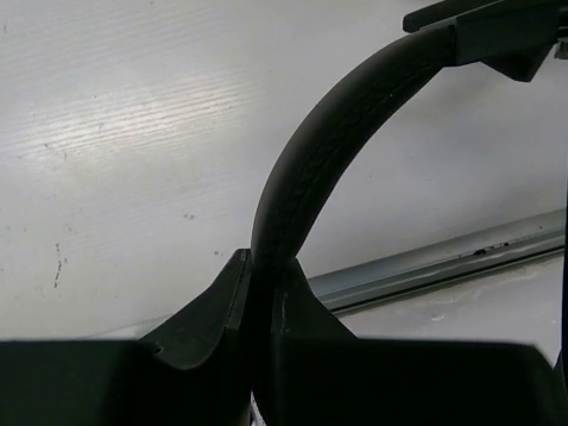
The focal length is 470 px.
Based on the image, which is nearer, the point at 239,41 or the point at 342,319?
the point at 239,41

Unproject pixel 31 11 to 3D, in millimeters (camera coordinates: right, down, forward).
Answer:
(-204, -163, 373)

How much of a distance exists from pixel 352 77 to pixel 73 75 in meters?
0.35

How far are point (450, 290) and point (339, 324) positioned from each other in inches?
15.16

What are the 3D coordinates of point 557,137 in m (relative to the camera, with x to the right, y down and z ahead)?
(0.254, -0.070, 0.426)

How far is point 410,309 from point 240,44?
0.931 feet

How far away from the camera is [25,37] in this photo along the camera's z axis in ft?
1.23

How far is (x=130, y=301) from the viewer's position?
42.2cm

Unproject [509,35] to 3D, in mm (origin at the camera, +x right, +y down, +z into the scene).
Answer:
(50, -39, 102)

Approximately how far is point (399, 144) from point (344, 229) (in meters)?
0.09

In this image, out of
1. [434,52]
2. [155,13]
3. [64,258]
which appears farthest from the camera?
[64,258]

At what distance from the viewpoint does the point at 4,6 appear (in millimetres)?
371

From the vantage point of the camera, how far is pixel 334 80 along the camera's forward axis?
40.2 centimetres

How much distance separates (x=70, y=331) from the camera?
1.386 ft

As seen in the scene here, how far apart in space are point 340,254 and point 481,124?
173 millimetres

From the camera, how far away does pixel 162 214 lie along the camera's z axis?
41.1cm

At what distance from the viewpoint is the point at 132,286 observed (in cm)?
42.0

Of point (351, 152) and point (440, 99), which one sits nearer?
point (351, 152)

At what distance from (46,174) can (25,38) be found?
0.11m

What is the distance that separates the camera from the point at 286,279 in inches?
4.50

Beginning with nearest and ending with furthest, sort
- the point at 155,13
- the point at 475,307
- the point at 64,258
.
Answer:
1. the point at 155,13
2. the point at 64,258
3. the point at 475,307

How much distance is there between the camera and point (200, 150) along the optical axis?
1.323ft

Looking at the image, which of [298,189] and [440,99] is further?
[440,99]
